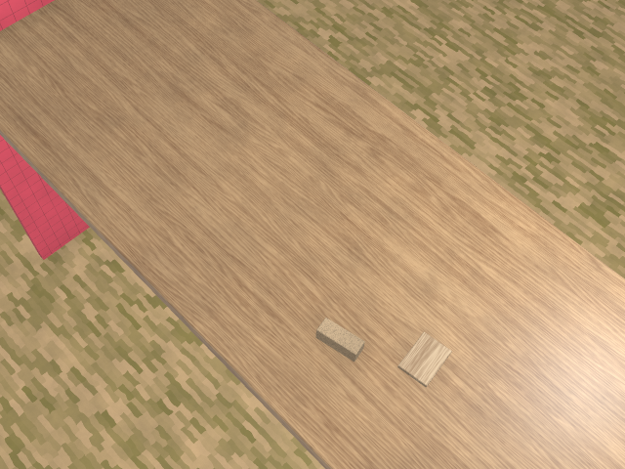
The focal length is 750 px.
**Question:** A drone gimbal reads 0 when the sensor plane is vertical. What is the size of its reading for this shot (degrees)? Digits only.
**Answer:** 59

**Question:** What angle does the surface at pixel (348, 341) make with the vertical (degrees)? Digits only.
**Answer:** 89

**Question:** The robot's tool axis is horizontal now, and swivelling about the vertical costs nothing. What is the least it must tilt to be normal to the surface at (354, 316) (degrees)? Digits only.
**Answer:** 90

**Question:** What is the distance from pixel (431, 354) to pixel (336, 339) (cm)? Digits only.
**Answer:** 13.4

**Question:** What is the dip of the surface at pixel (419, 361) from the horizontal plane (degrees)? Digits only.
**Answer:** 0

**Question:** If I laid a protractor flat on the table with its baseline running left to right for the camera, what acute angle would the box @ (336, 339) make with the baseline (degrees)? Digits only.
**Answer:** 34

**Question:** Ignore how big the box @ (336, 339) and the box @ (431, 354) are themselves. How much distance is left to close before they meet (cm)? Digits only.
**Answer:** 5.3

